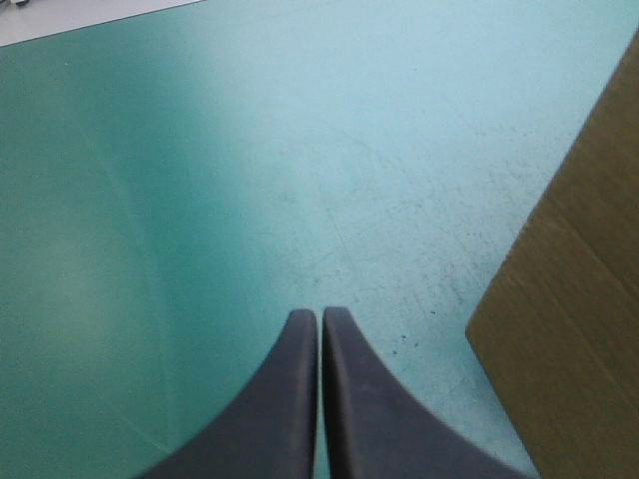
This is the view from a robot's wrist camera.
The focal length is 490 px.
Quick one: the spot at 23,143 nearer the lens than the spot at 486,281? Return a boolean.
=> false
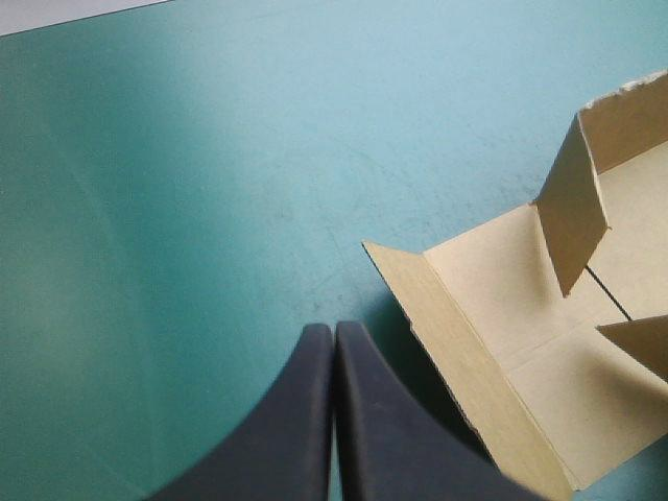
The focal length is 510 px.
Quick one: the spot at 186,94 nearer the lens than the spot at 466,273? Return a boolean.
=> false
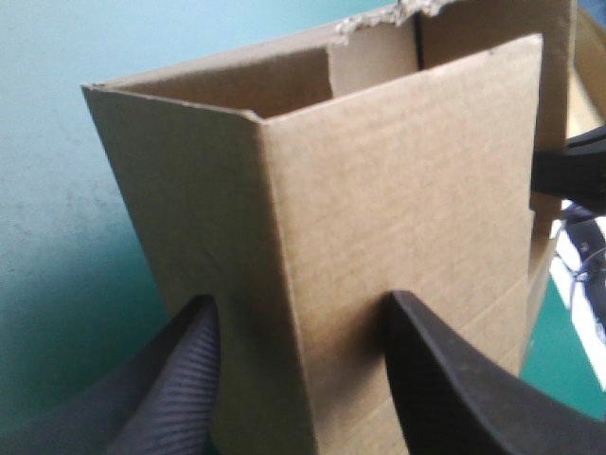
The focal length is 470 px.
Quick one: the spot at 254,279 nearer the lens than the spot at 98,40? Return a boolean.
=> true
